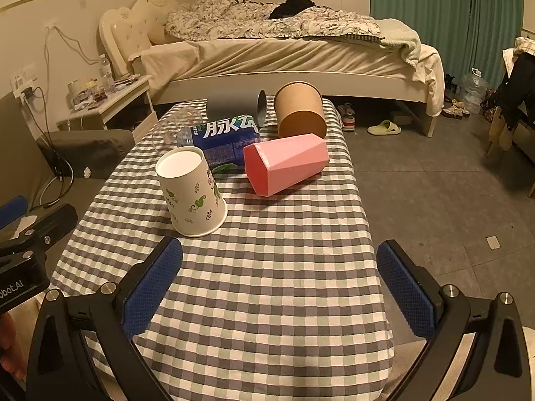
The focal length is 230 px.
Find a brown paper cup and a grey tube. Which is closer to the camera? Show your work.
Brown paper cup: at (298, 101), depth ≈ 34.1 cm
Grey tube: at (224, 104), depth ≈ 39.6 cm
Depths: 34.1 < 39.6
Answer: brown paper cup
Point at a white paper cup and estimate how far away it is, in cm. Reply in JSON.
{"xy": [197, 207], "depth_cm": 22.8}
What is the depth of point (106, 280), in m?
0.19
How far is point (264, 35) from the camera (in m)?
1.15
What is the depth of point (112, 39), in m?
1.00
